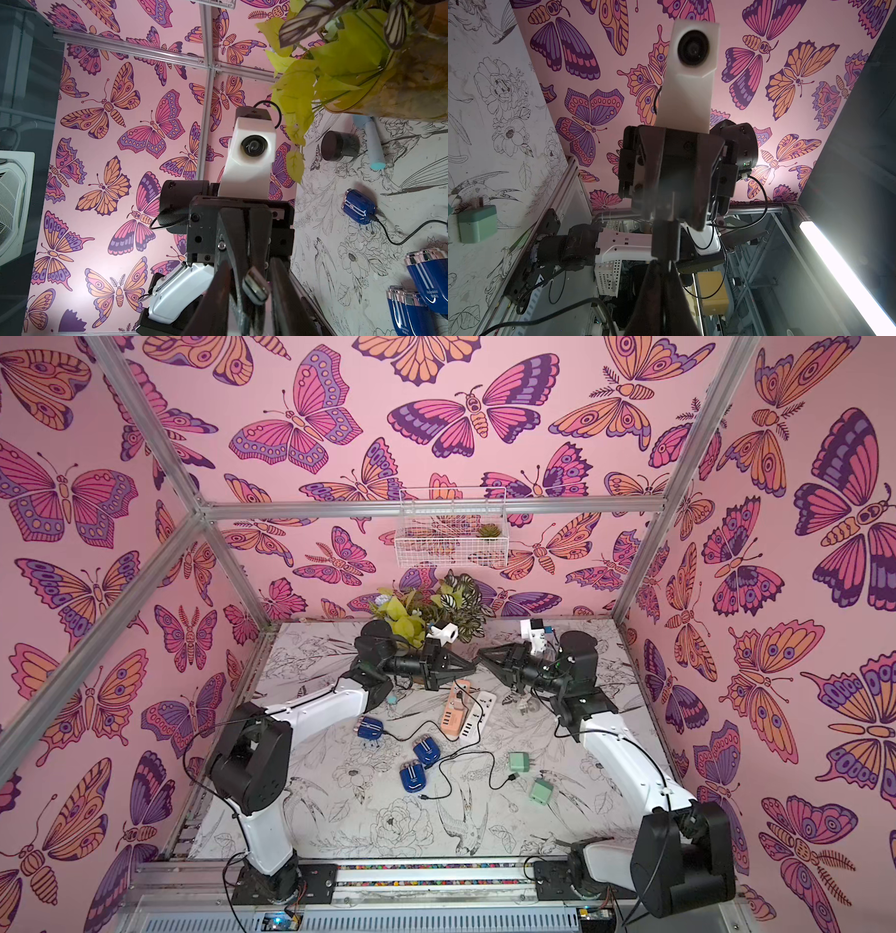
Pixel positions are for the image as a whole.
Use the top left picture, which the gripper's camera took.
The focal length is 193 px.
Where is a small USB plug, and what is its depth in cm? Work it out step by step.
Location: (255, 286)
Endpoints: (246, 295), (265, 280)
Apparent size = √((265 − 246)² + (295 − 280)²) = 24 px
Actual size ≈ 1.3 cm
Depth = focal length × actual size / apparent size = 193 × 1.3 / 24 = 10.5 cm
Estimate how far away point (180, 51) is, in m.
0.745
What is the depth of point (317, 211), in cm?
60.8
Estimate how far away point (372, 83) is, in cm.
23.0
